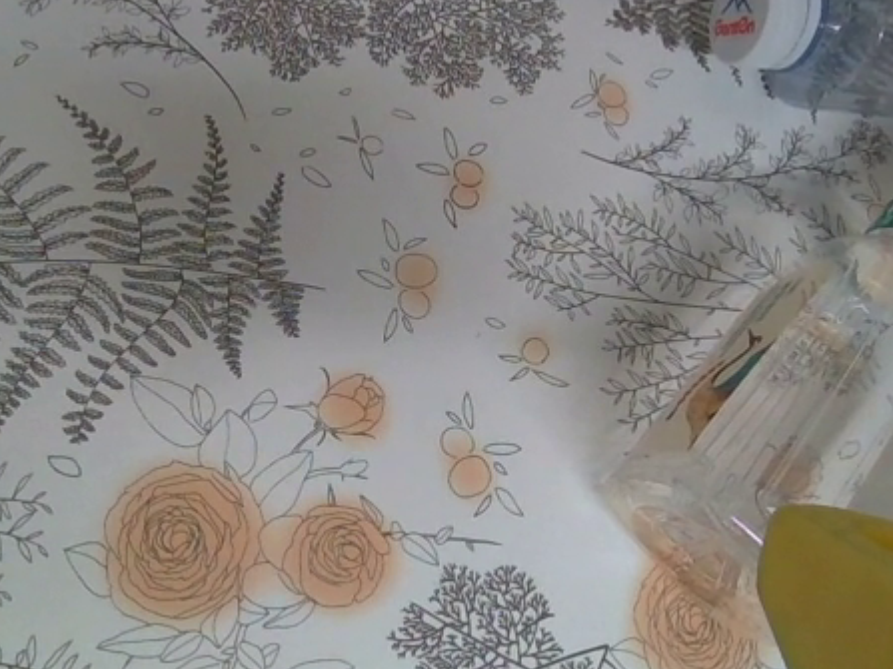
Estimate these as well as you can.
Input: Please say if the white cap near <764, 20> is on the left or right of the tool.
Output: right
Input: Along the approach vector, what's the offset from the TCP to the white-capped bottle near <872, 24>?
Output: 17.0 centimeters
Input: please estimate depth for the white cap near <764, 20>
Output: 23.5 centimeters
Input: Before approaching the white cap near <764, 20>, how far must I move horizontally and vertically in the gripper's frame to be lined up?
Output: right: 12.2 centimeters, then up: 3.5 centimeters
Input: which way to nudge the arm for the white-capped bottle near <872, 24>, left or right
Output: right
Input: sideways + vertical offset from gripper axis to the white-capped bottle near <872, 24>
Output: right: 15.2 centimeters, then up: 3.5 centimeters
